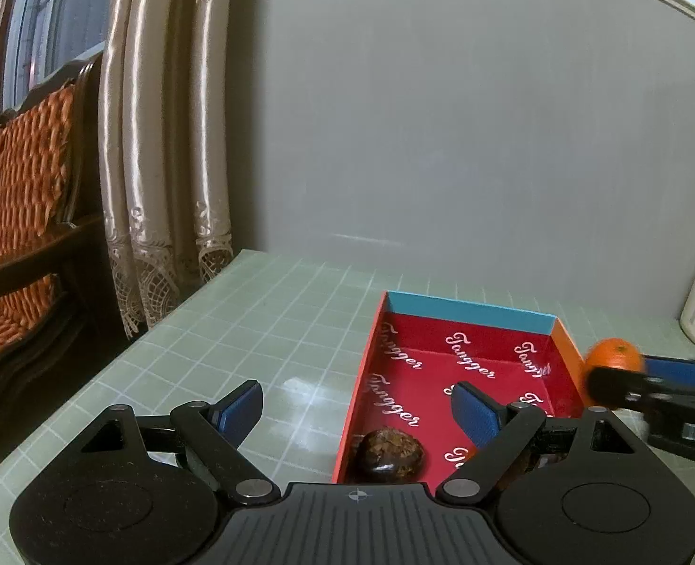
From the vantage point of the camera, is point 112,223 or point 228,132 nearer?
point 112,223

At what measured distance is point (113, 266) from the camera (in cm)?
47.0

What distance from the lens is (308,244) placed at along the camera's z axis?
1.882 ft

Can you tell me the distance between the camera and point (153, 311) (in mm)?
491

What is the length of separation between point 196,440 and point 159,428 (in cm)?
1.8

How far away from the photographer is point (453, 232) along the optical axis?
1.628ft

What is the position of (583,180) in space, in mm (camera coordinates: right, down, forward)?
(333, -149, 405)

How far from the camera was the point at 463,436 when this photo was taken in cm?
22.7

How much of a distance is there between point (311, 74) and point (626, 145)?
0.48 m

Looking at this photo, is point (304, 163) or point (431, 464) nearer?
point (431, 464)

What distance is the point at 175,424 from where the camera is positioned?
0.08 metres

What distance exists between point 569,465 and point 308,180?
20.64 inches

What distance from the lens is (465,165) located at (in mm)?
454

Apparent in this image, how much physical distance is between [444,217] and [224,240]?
340 millimetres

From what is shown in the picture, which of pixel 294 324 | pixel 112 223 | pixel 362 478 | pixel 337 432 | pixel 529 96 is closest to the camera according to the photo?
pixel 362 478

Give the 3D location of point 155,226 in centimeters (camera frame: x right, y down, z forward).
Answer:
(-28.2, -8.4, 45.9)

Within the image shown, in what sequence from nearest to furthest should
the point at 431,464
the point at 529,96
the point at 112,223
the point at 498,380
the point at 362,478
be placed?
the point at 362,478 → the point at 431,464 → the point at 498,380 → the point at 529,96 → the point at 112,223

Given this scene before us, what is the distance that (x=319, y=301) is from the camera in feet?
1.31

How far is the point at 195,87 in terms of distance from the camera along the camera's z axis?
1.408ft

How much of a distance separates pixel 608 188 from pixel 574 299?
0.18 m

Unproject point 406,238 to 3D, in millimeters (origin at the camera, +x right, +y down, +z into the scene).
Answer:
(89, -67, 521)

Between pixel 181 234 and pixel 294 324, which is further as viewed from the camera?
pixel 181 234

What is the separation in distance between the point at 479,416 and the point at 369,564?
0.08 metres
